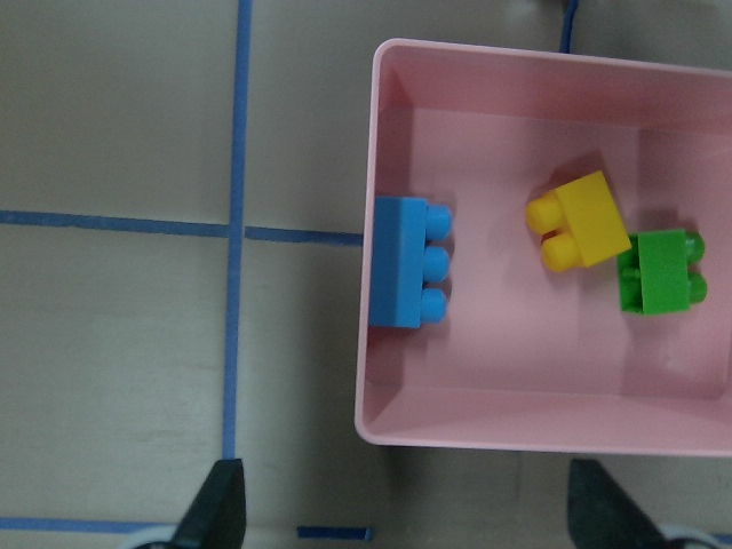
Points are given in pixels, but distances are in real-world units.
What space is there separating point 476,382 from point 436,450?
0.077m

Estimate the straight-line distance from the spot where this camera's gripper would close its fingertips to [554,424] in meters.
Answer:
0.244

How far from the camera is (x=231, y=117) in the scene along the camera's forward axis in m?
0.434

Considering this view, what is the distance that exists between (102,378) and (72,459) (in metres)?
0.076

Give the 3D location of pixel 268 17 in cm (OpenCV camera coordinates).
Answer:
(-8.2, -21.0, 42.9)

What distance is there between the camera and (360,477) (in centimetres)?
46.4

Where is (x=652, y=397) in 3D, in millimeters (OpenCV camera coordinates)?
(238, 101, 444)

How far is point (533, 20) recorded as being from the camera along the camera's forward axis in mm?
439

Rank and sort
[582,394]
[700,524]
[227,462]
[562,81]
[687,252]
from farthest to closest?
1. [700,524]
2. [582,394]
3. [687,252]
4. [562,81]
5. [227,462]

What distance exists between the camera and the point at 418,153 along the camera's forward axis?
0.424 metres

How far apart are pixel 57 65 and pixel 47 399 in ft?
0.901

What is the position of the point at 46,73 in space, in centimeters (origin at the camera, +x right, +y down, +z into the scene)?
(-25.9, -16.3, 42.4)

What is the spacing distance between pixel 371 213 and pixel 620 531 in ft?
0.814

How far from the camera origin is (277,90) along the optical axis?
434 mm

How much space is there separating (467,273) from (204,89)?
0.262 m

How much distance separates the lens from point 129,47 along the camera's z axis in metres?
0.426

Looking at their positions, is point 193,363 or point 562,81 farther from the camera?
point 193,363

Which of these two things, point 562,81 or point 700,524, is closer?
point 562,81

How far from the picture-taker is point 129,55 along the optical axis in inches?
16.79

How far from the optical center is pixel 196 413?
1.484 feet

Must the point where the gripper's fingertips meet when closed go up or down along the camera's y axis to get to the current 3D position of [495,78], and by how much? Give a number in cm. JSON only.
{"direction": "up", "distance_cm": 19.2}

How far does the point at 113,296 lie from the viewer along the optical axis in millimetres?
440

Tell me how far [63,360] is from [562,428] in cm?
39.8

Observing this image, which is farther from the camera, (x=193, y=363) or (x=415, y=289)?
(x=193, y=363)

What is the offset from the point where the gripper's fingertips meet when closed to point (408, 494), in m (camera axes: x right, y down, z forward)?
(0.023, 0.134, 0.306)

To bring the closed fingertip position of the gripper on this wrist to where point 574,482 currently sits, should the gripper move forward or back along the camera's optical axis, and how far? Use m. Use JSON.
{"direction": "back", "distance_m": 0.019}

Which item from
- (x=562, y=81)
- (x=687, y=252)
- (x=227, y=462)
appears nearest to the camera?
(x=227, y=462)
